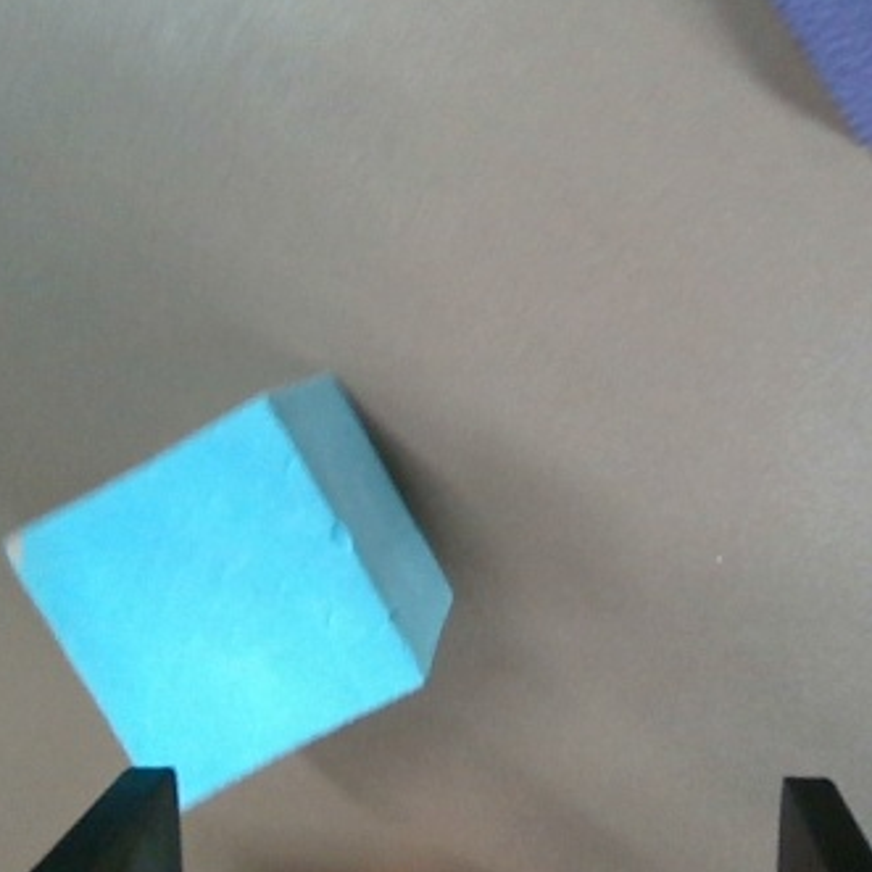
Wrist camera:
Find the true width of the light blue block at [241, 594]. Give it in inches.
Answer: Around 2.9 inches across.
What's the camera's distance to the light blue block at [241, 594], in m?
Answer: It's about 0.190 metres away.
